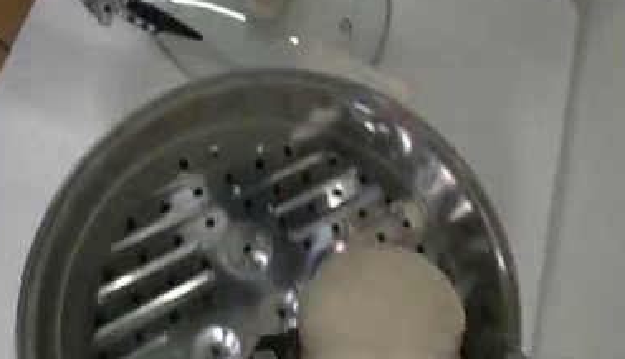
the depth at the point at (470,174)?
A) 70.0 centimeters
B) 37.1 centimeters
B
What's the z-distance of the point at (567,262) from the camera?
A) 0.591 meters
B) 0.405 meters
A
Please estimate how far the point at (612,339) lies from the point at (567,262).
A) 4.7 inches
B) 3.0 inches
A
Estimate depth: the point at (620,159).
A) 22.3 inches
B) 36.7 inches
A
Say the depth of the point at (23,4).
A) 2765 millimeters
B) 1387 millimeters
B
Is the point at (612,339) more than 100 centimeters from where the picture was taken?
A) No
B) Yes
A
